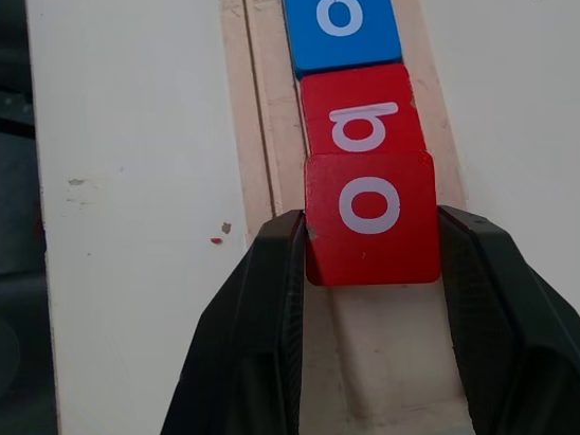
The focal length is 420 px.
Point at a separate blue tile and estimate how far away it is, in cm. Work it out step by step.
Position in the image: (352, 34)
Endpoints: (287, 27), (392, 11)
Size in pixels = √((392 - 287)² + (27 - 11)²) = 106 px
Physical size ≈ 3.1 cm
Distance from the camera = focal length · physical size / size in pixels = 420 · 3.1 / 106 = 12.3 cm
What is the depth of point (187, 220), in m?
0.12
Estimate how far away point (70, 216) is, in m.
0.12
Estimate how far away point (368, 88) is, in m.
0.12
